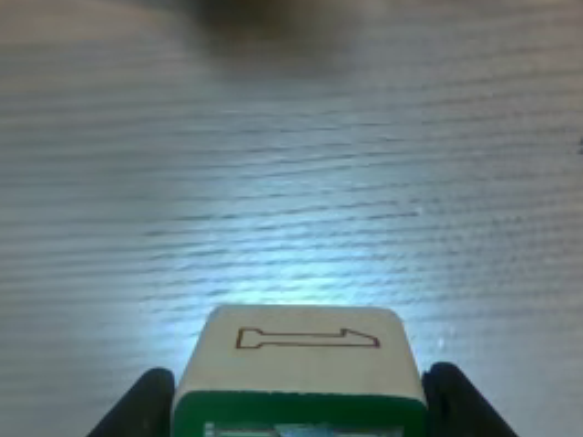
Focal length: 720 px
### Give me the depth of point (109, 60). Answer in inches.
About 6.4 inches.

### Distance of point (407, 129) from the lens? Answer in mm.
Depth: 175 millimetres.

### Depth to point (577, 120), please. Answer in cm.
Maybe 17.8 centimetres.

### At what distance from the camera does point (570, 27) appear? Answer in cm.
Around 16.9 centimetres.

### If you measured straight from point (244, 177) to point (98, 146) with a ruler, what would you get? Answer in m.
Roughly 0.036 metres.

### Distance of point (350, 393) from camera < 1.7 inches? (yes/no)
no

